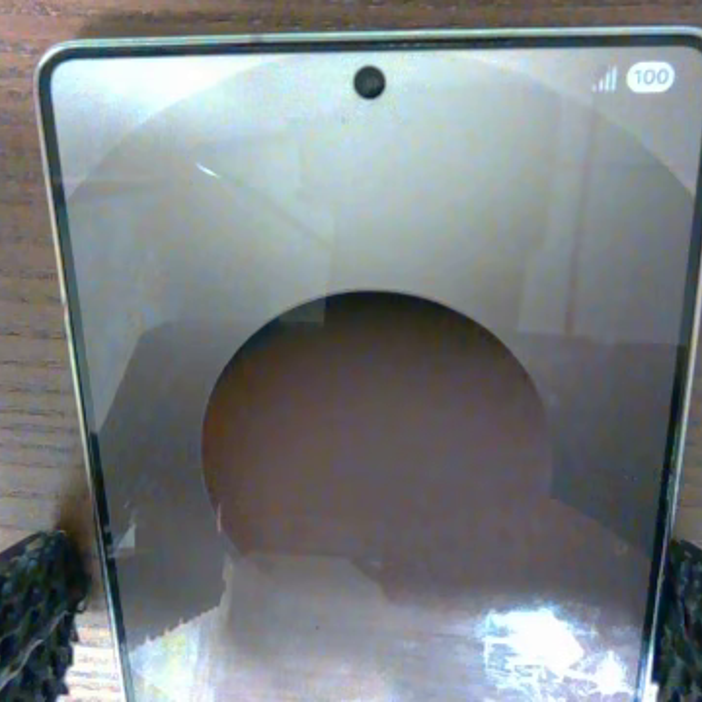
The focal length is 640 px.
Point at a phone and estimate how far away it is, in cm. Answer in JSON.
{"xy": [383, 217], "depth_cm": 7.3}
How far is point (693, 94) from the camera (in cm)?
7.0
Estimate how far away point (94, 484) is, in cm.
8.4
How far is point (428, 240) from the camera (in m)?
0.074
